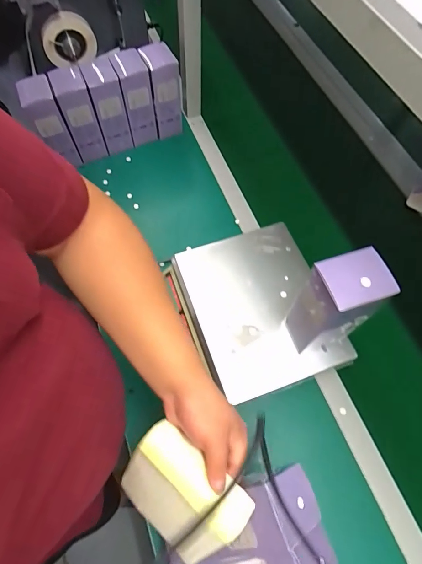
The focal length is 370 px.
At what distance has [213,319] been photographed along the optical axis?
0.61 m

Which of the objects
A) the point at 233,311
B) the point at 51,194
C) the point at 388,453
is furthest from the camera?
the point at 388,453

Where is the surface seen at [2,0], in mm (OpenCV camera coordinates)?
(-446, -602, 752)

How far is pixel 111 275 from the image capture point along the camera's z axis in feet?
1.31

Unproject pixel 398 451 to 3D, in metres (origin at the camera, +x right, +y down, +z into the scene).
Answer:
(0.339, 0.305, 0.685)

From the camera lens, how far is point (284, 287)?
0.64 meters

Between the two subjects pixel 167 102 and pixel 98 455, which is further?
pixel 167 102

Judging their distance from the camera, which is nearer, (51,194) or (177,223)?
(51,194)

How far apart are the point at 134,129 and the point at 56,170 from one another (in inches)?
22.01

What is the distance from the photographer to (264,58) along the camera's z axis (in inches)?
46.37

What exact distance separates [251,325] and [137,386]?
0.805 ft

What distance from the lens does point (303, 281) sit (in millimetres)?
638

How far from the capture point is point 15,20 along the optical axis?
30.84 inches

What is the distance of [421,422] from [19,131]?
766mm

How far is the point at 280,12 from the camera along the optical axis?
1120mm

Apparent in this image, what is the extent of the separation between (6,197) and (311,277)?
1.601 ft

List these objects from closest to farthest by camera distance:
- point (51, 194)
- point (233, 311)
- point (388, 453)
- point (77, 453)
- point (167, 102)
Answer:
point (51, 194) → point (77, 453) → point (233, 311) → point (388, 453) → point (167, 102)

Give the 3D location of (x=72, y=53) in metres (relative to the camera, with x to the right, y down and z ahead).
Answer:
(-0.338, -0.558, 0.870)

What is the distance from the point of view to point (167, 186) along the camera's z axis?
0.87m

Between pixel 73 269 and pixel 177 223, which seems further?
pixel 177 223

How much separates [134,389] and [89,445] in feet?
0.86

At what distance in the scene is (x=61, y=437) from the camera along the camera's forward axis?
1.236ft

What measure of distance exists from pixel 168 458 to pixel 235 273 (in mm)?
329
